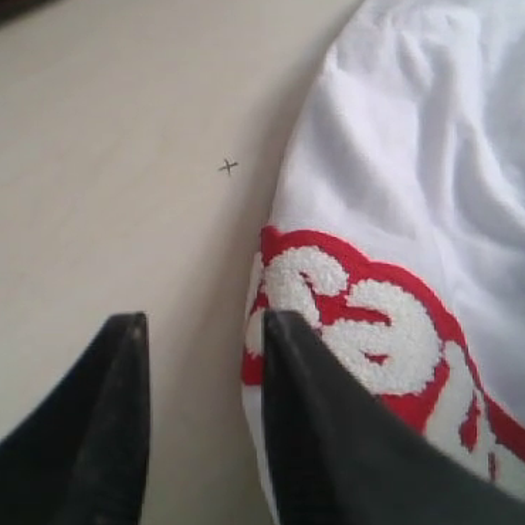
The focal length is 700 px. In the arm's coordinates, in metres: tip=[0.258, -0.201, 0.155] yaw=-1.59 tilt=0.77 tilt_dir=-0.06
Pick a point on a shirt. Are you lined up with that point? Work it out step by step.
Shirt: at (484, 124)
Where the gripper would land if lowered vertically: (186, 428)
Offset right in the picture: about 0.128 m
Offset up in the picture: about 0.122 m
Picture right, in the arm's axes = (cos(yaw), sin(yaw)) = (cos(-1.59), sin(-1.59)) = (-0.019, -1.000)
Picture up, in the arm's axes = (-sin(yaw), cos(yaw)) = (1.000, -0.019)
Move = offset right * picture right + offset up * picture up = 0.128 * (-0.019, -1.000) + 0.122 * (1.000, -0.019) = (0.120, -0.130) m
New position = tip + move = (0.258, -0.201) + (0.120, -0.130) = (0.378, -0.331) m
Distance to move = sqrt(0.120^2 + (-0.130)^2) = 0.177 m
Lined up (within 0.02 m)? 0.177 >= 0.02, so no
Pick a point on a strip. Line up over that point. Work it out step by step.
Strip: at (371, 322)
Where the gripper would land if lowered vertically: (186, 428)
Offset right in the picture: about 0.059 m
Offset up in the picture: about 0.029 m
Picture right, in the arm's axes = (cos(yaw), sin(yaw)) = (cos(-1.59), sin(-1.59)) = (-0.019, -1.000)
Picture up, in the arm's axes = (-sin(yaw), cos(yaw)) = (1.000, -0.019)
Move = offset right * picture right + offset up * picture up = 0.059 * (-0.019, -1.000) + 0.029 * (1.000, -0.019) = (0.028, -0.060) m
New position = tip + move = (0.258, -0.201) + (0.028, -0.060) = (0.286, -0.261) m
Distance to move = sqrt(0.028^2 + (-0.060)^2) = 0.066 m
Lined up already (within 0.02 m)? 0.066 >= 0.02, so no
